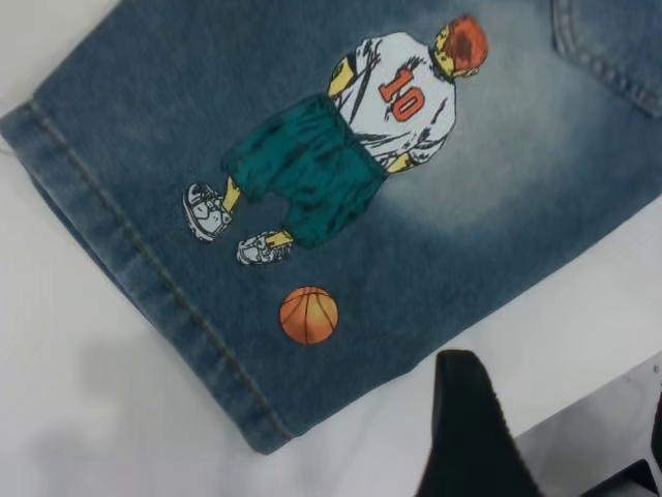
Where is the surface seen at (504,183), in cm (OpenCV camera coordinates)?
(8.5, -3.7, 32.6)

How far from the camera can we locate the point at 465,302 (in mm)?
328

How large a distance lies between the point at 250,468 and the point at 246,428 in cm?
2.1

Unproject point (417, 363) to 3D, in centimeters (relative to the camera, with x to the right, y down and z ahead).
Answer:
(4.1, 5.5, 32.5)

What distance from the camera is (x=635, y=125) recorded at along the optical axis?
336 mm

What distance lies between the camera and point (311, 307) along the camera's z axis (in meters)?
0.311

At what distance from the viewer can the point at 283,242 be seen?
305 millimetres

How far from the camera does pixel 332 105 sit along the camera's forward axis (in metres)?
0.301

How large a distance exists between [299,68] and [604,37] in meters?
0.159

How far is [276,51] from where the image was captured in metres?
0.296

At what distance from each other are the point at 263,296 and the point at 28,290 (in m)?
0.104

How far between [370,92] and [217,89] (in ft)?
0.236

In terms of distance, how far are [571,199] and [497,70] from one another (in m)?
0.077

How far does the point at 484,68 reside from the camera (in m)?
0.319

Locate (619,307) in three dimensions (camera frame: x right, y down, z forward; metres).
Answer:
(0.158, 0.029, 0.360)

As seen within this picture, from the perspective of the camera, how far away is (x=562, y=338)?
0.353 m

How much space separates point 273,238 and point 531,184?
0.445 ft

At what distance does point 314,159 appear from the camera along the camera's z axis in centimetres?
30.3
